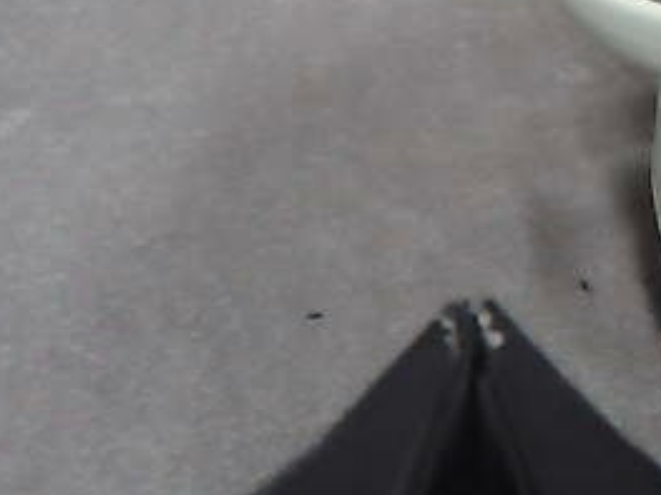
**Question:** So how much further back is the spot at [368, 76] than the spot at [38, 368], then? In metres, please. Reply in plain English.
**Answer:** Roughly 0.090 meters farther from the camera.

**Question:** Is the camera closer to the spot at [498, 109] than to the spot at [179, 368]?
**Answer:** No.

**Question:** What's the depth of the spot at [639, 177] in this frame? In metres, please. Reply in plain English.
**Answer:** The depth is 0.341 meters.

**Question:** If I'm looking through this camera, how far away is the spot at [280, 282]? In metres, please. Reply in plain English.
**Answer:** It's about 0.326 meters away.

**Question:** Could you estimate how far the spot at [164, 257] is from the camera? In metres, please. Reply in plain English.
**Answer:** Somewhere near 0.342 meters.

